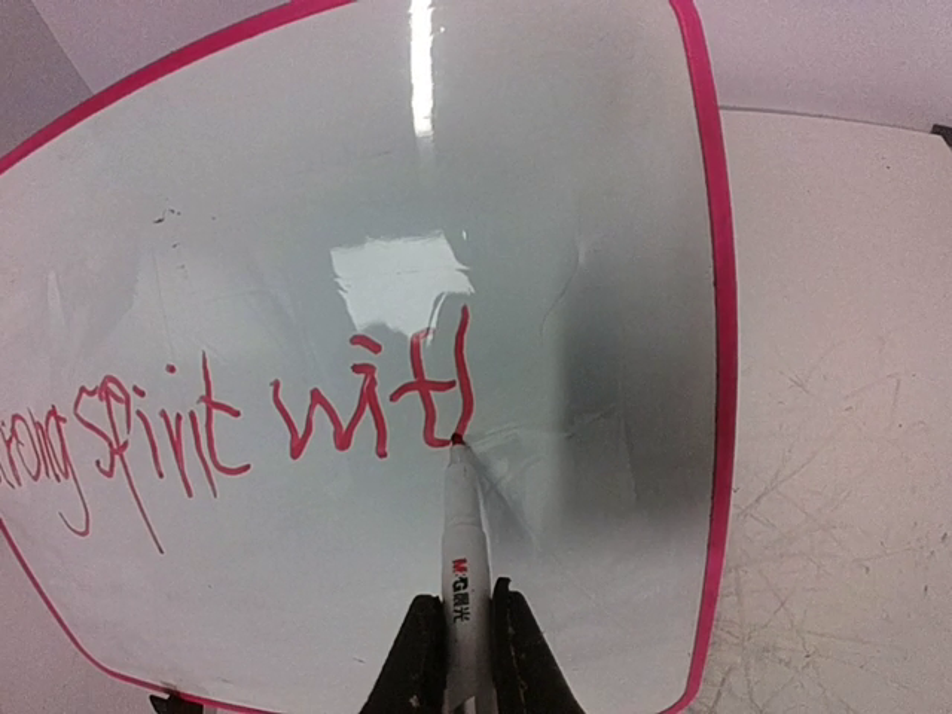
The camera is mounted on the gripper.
What is the Euclidean distance from the gripper fingertips to the white marker?
Answer: 0.3 inches
Can you confirm the jaws are lined up with the whiteboard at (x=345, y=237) to within 1 inch? Answer yes or no.
Answer: No
Distance the end effector must still advance to draw level with the whiteboard?
Answer: 2.6 inches
